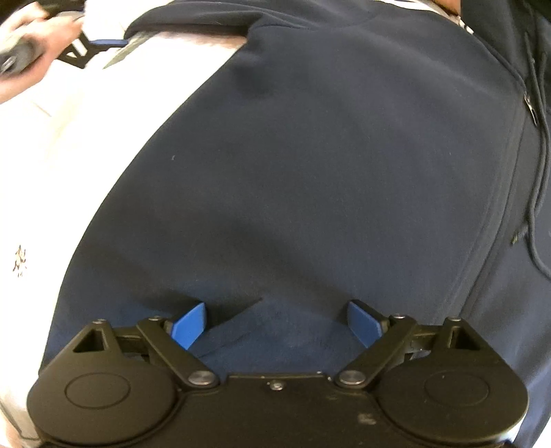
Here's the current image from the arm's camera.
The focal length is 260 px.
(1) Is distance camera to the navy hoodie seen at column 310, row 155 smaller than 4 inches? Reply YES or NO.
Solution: NO
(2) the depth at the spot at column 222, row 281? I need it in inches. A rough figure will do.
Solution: 6 inches
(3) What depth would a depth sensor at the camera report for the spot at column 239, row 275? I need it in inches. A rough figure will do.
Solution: 6 inches
